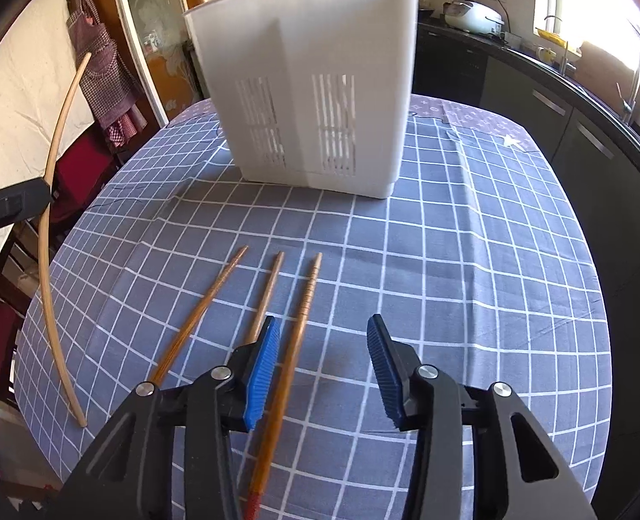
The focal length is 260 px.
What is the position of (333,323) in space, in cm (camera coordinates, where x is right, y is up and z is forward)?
(0.7, -3.5, 14.0)

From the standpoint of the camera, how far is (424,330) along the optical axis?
0.132 meters

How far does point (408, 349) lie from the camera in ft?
0.297

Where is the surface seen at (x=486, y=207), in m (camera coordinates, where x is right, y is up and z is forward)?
(0.137, 0.043, 0.179)

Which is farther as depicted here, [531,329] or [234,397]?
[531,329]

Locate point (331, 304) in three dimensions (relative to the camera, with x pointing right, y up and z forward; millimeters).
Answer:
(7, -25, 147)

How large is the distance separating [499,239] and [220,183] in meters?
0.243

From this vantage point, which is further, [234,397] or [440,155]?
[440,155]

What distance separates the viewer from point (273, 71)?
0.400ft

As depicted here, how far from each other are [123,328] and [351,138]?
8.16 inches

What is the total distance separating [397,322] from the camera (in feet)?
0.450

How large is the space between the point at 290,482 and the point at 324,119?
0.670 feet

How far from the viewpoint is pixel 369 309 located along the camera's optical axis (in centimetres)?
14.3

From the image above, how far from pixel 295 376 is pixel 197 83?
181.1cm

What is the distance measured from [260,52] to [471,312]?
19.7cm

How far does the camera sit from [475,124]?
0.263 m

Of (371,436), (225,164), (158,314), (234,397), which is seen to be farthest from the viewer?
(225,164)

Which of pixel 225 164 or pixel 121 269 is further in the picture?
pixel 225 164

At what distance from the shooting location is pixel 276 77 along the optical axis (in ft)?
0.411

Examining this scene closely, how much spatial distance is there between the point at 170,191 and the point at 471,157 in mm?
309

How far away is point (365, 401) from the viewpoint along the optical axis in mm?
115

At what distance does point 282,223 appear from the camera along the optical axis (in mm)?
184

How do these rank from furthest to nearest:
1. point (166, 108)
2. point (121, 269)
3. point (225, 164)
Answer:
1. point (166, 108)
2. point (225, 164)
3. point (121, 269)
